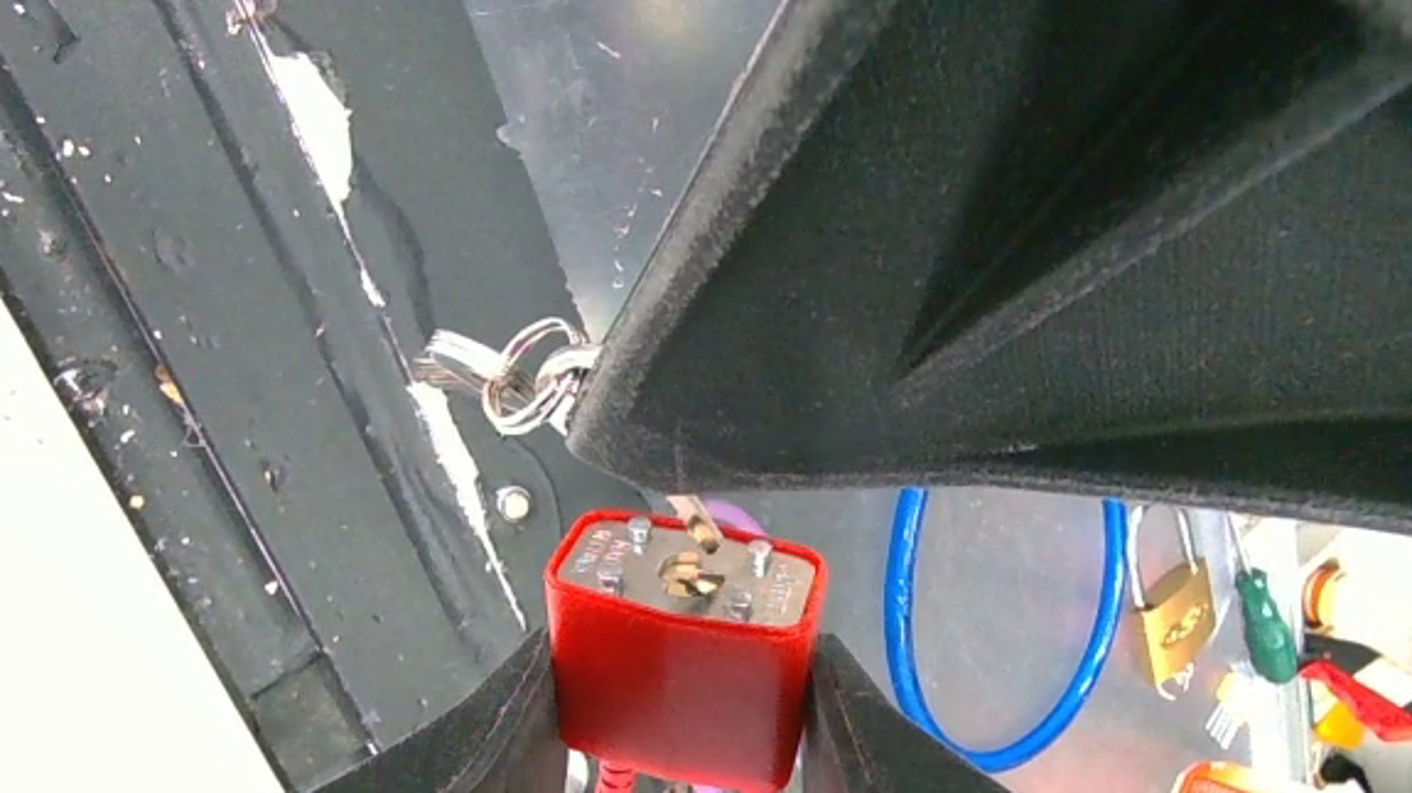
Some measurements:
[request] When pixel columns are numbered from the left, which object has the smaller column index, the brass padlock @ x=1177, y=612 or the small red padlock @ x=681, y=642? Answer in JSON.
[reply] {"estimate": "the small red padlock"}
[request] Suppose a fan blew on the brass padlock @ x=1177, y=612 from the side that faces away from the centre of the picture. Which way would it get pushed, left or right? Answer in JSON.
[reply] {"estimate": "left"}
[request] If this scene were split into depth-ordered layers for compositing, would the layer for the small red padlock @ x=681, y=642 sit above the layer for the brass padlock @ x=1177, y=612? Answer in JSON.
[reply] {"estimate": "yes"}
